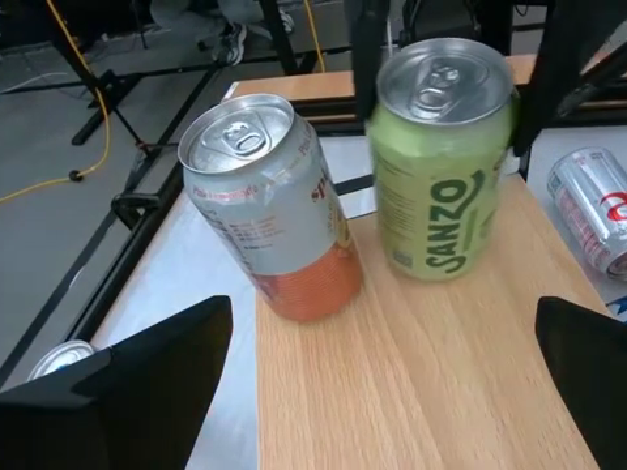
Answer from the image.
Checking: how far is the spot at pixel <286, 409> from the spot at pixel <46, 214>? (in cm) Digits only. 247.7
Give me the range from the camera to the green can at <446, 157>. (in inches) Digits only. 6.8
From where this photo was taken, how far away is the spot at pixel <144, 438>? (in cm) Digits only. 7.2
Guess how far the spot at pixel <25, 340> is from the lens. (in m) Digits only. 1.747
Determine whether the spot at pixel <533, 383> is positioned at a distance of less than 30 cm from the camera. Yes
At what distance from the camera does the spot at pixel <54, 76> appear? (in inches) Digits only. 137.1
